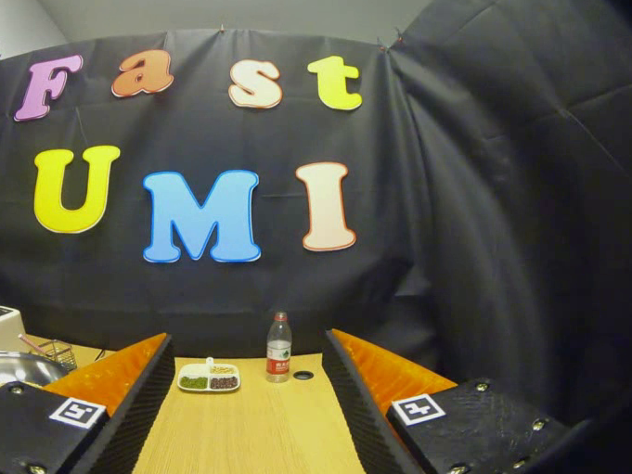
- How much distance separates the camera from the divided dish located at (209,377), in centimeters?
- The range from the camera to the divided dish located at (209,377) is 66.2 cm.
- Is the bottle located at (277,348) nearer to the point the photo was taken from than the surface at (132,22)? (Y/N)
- Y.
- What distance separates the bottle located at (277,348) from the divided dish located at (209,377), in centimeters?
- The vector from the bottle located at (277,348) to the divided dish located at (209,377) has a length of 20.1 cm.
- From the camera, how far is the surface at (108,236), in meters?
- Along the camera's viewing axis, the surface at (108,236) is 0.731 m out.
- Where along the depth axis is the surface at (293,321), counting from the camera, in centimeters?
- From where the picture was taken, the surface at (293,321) is about 87.4 cm away.
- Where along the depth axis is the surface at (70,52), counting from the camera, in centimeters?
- From the lens, the surface at (70,52) is about 65.4 cm away.
